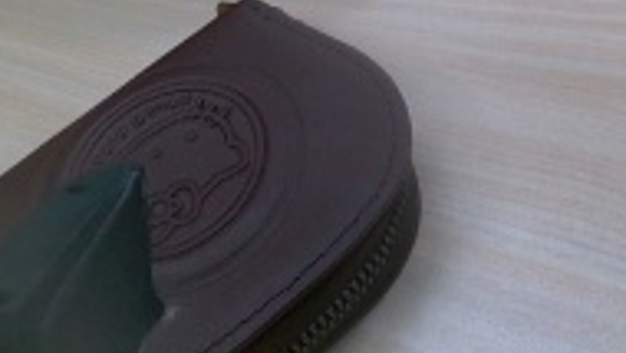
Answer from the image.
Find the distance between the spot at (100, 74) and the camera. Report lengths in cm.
23.2 centimeters
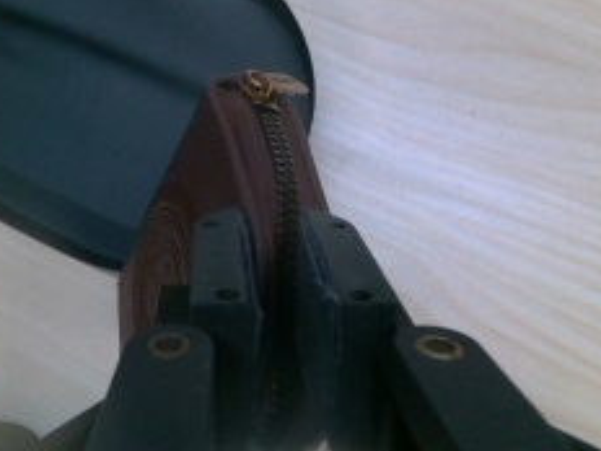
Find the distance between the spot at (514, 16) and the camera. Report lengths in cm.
26.9 centimeters
